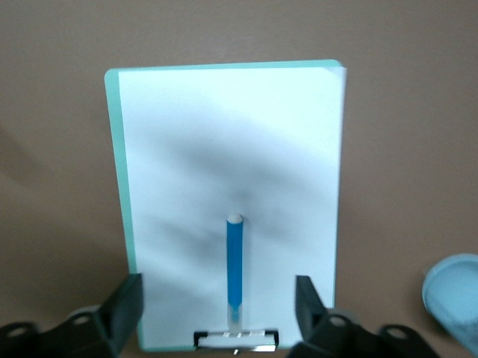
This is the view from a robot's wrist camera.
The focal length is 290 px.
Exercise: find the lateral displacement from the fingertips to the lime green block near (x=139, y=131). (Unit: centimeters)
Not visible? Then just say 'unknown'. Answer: unknown
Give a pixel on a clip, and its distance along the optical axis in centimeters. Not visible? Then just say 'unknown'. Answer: (x=236, y=341), 32.3 centimeters
